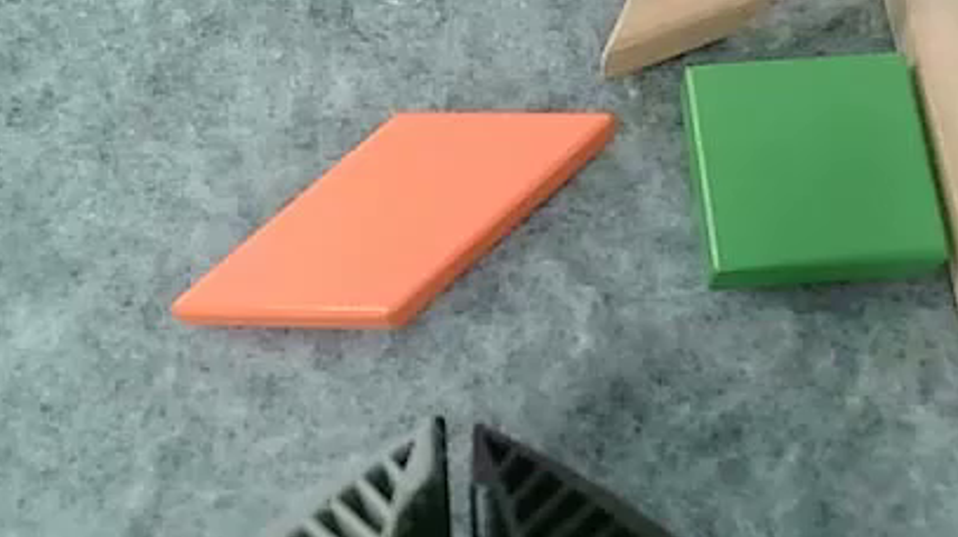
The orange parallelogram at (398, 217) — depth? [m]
0.158 m
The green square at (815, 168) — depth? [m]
0.155 m
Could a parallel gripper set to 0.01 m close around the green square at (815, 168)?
No
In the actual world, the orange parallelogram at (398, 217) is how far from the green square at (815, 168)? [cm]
6.1 cm
